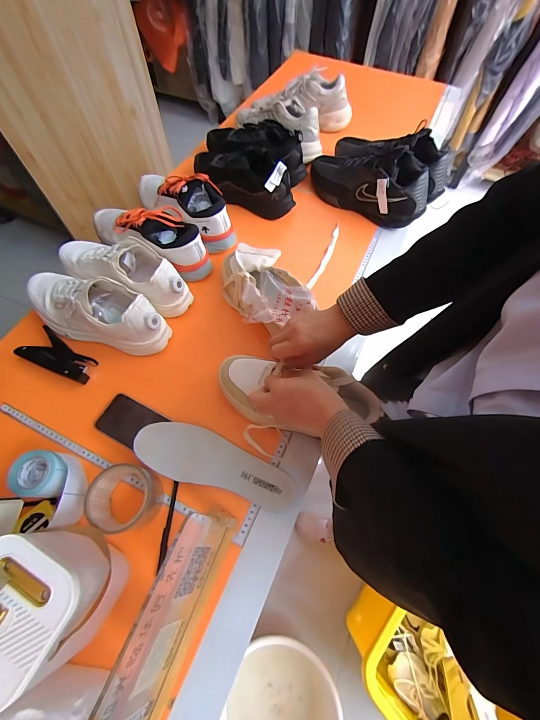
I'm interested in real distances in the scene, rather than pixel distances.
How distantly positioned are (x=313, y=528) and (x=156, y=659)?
84.2cm

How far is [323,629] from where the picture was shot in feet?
3.33

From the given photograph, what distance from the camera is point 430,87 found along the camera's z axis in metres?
1.15

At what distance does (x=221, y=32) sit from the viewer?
1.71m

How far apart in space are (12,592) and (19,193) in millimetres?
1967

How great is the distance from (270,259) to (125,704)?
63.6 cm

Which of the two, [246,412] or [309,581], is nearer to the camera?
[246,412]

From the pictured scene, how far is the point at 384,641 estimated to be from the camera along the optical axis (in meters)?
0.71

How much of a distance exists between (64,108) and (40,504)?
1654 millimetres

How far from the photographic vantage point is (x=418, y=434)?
0.28m

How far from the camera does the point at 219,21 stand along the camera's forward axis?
5.529 ft

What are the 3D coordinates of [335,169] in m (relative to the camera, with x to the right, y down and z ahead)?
(0.159, -0.465, 0.739)

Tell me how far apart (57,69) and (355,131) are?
1240 millimetres

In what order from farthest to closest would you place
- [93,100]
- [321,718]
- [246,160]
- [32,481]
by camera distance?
1. [93,100]
2. [321,718]
3. [246,160]
4. [32,481]

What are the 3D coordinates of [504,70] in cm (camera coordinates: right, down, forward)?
(112.0, -138.0, 144.8)

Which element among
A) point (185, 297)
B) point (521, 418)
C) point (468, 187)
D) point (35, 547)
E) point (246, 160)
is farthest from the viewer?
point (468, 187)

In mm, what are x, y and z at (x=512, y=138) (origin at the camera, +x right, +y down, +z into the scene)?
(1297, -1187, 1624)

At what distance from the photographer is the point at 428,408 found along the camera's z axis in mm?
304

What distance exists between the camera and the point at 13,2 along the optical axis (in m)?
1.01

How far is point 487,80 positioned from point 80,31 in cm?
187.5

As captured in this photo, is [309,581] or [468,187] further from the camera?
[468,187]

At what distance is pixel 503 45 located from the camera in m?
1.38

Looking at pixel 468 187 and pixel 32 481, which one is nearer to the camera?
pixel 32 481
